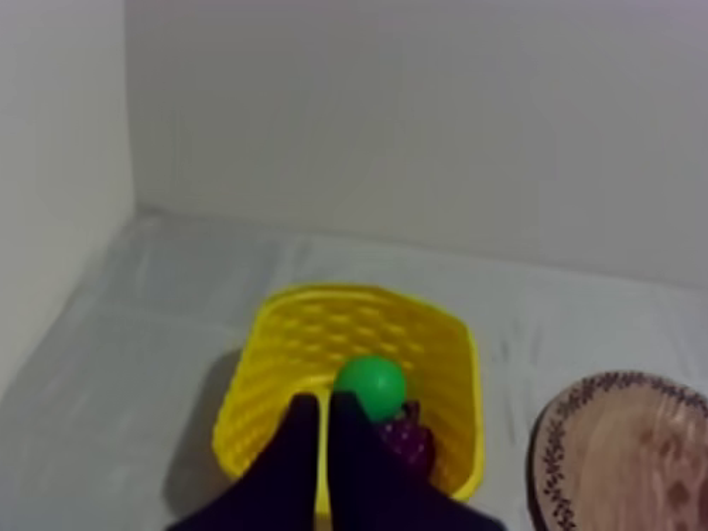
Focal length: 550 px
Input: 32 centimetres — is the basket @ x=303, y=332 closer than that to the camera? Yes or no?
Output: no
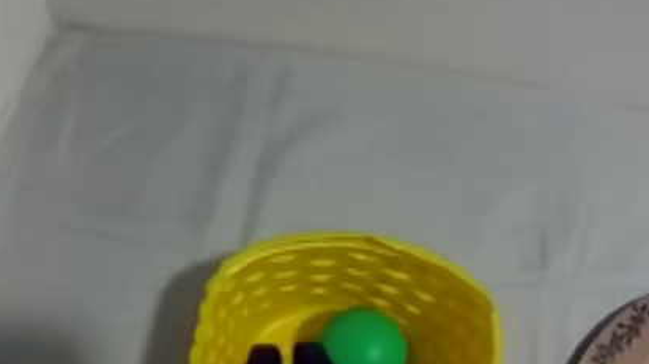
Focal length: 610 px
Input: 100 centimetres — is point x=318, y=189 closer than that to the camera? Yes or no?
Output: yes
